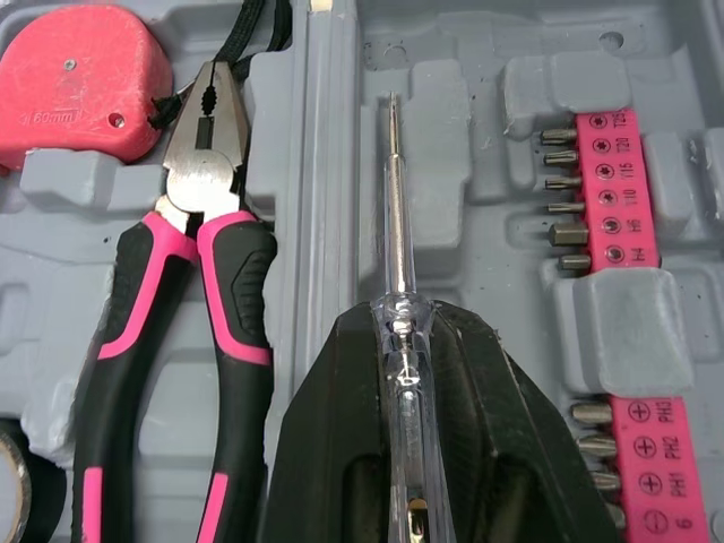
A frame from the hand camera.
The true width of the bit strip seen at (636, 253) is 1.7 centimeters.
